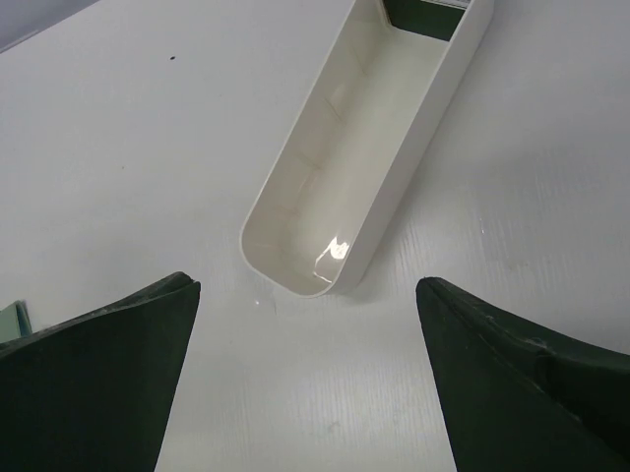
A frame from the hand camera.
The lateral shift required before the jaws line up with the long white oblong plastic tray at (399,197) is eight centimetres to the right.
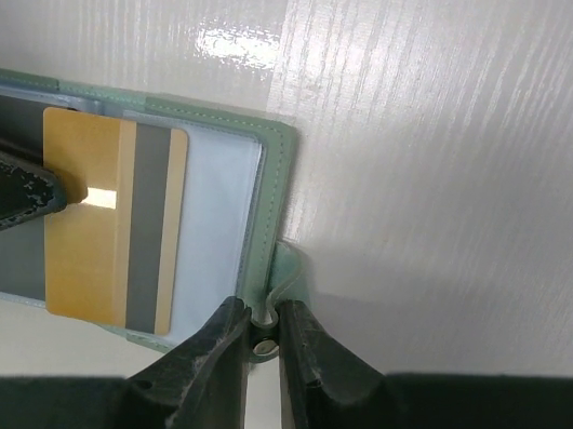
The lateral shift required before the jaws line up with the gold card at (91,249) is seven centimetres to the left.
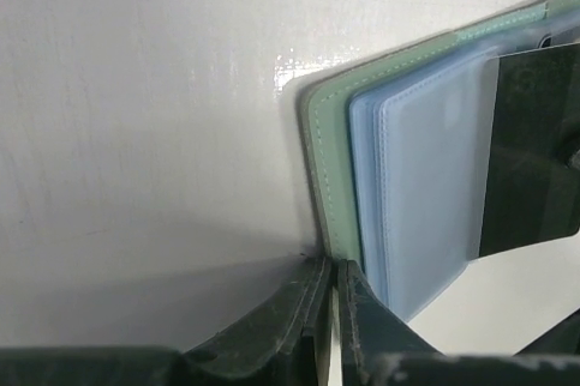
The lateral shift required before the jaws line up with the black credit card at (546,149) is eight centimetres to the right.
